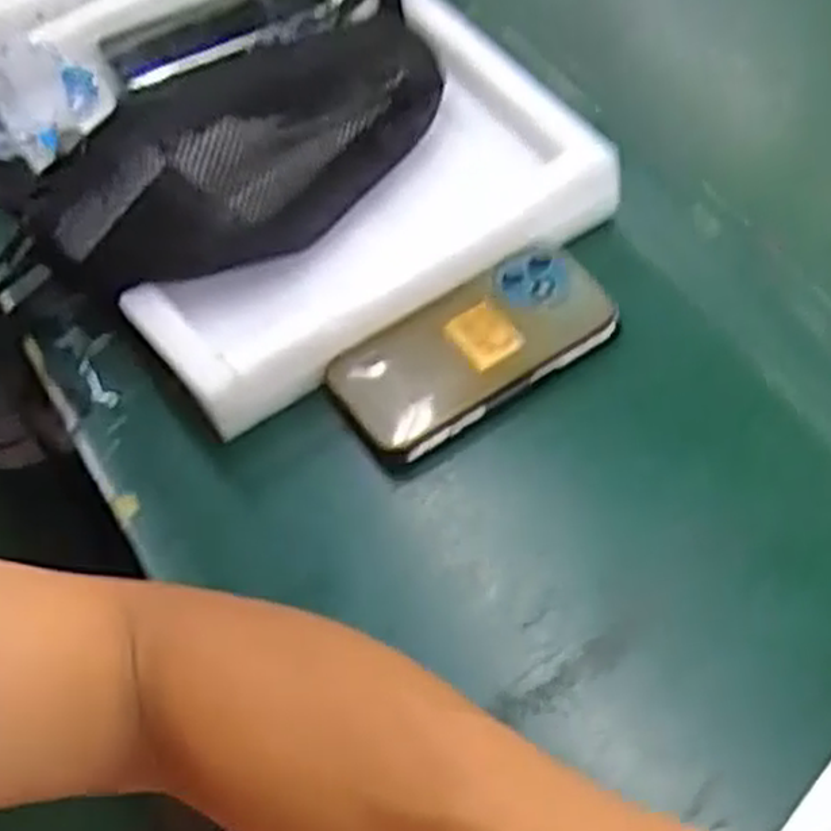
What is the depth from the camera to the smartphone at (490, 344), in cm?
56.7
